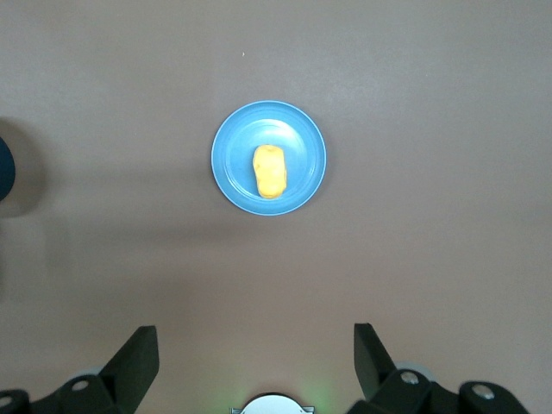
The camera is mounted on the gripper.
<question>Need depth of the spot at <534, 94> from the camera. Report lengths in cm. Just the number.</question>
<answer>57.5</answer>
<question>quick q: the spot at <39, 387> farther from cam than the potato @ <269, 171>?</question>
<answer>yep</answer>
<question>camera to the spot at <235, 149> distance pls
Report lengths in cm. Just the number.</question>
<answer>58.4</answer>
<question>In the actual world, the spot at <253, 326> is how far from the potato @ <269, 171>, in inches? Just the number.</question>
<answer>12.9</answer>
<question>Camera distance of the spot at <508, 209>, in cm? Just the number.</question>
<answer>62.4</answer>
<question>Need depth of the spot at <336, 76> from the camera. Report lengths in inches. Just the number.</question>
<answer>22.1</answer>
